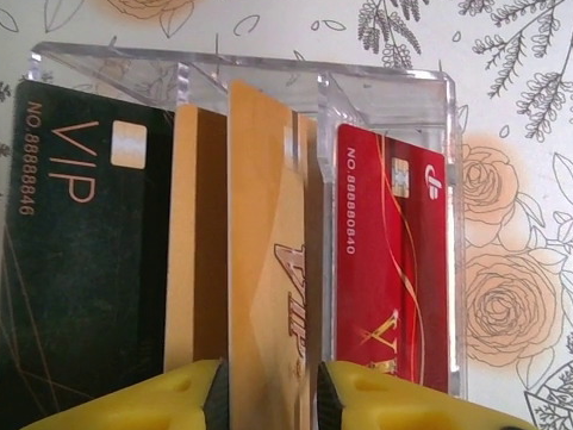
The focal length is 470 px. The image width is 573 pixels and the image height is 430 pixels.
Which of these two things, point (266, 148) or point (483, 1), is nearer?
point (266, 148)

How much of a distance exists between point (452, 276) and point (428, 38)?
84mm

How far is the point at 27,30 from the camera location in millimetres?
168

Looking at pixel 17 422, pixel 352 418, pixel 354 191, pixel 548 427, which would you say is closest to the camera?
pixel 352 418

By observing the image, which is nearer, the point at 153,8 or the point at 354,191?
the point at 354,191

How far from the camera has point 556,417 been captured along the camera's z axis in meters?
0.154

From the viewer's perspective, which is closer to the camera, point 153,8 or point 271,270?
point 271,270

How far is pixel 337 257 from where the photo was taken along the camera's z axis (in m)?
0.114

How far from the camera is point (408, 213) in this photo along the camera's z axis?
0.441ft

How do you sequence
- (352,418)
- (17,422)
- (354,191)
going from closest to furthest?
(352,418), (17,422), (354,191)

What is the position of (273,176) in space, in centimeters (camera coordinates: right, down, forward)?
(-0.3, -0.9, 10.7)

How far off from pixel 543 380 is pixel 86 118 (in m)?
0.160

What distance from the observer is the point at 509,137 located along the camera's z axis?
16.3 cm

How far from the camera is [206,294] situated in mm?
103

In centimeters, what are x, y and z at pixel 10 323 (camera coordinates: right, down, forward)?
(-5.6, 2.2, 9.2)

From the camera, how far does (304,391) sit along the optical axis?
0.111 m

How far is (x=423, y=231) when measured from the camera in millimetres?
140

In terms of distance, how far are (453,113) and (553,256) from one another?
59mm

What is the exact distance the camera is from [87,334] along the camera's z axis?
9.8 cm

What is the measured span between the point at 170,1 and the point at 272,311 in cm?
12.6

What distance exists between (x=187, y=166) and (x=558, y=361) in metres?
0.137

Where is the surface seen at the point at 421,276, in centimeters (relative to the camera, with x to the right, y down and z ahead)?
(3.9, 1.8, 13.7)

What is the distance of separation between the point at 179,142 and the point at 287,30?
86 millimetres
